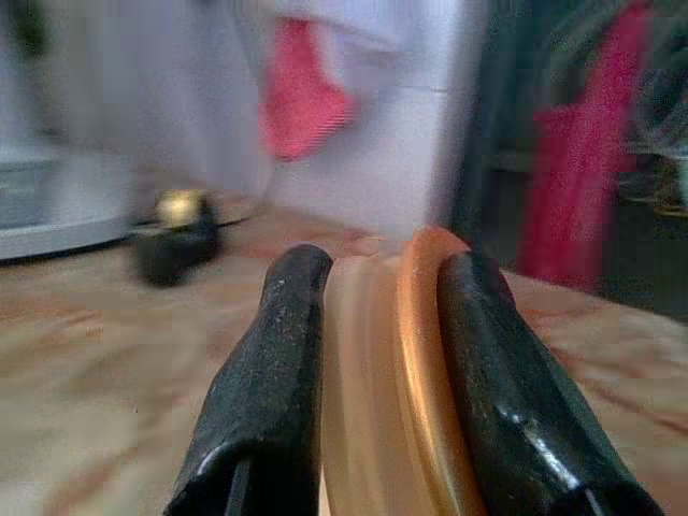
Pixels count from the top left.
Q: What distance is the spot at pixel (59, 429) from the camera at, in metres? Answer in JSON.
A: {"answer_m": 0.27}
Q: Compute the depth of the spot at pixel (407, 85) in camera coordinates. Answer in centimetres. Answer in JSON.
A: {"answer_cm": 57}
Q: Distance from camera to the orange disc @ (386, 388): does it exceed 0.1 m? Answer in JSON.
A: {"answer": false}
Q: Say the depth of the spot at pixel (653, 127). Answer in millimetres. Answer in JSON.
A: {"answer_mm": 513}
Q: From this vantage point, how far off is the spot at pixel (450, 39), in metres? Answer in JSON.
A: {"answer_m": 0.54}
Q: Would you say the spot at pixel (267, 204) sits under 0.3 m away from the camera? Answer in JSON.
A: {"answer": false}
